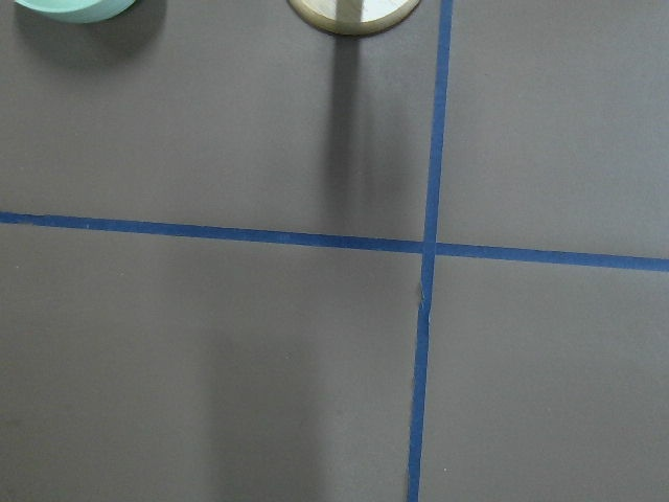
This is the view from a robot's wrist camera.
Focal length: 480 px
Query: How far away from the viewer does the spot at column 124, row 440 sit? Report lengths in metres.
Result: 0.396 metres.
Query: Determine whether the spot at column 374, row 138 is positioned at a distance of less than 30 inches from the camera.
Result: Yes.
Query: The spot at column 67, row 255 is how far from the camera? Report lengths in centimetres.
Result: 40.7 centimetres.
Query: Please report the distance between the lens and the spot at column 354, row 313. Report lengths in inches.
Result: 15.5 inches.
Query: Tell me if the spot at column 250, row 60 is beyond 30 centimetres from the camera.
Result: Yes.
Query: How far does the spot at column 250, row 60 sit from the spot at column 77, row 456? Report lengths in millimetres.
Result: 360 millimetres.
